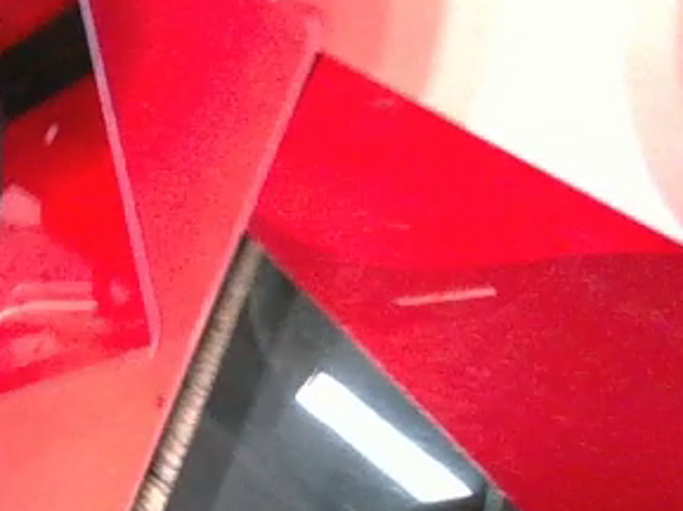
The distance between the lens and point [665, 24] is 8.9 centimeters.
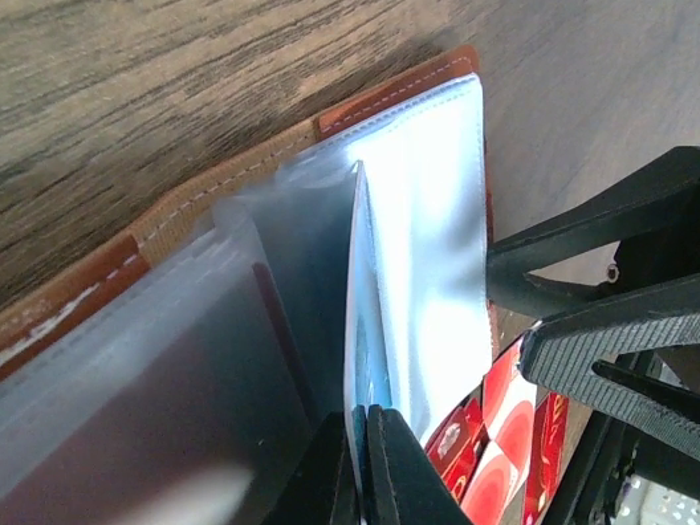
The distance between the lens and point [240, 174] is 8.9 centimeters.
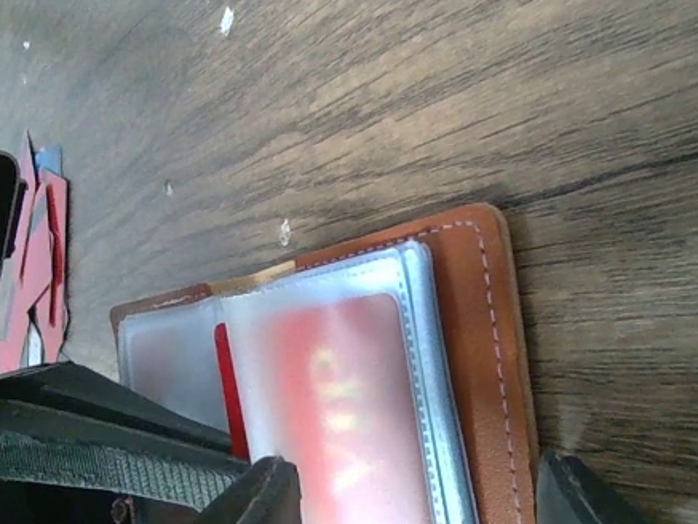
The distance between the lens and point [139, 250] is 24.2 centimeters.
